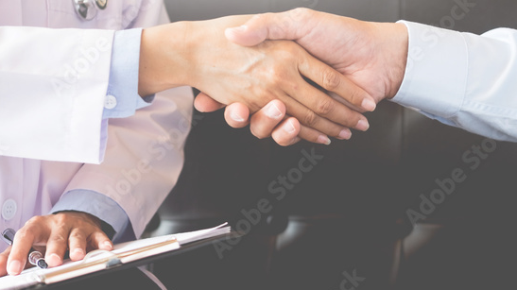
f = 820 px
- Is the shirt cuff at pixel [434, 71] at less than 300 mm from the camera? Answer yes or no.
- no
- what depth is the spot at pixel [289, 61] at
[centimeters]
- 69.0 cm from the camera.
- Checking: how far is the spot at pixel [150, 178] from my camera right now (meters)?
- I'd estimate 0.750 m.
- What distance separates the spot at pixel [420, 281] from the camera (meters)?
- Its depth is about 0.850 m.
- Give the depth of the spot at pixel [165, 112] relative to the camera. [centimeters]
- I'd say 77.8 cm.
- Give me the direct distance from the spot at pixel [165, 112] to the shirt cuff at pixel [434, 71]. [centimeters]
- Straight line: 26.6 cm.
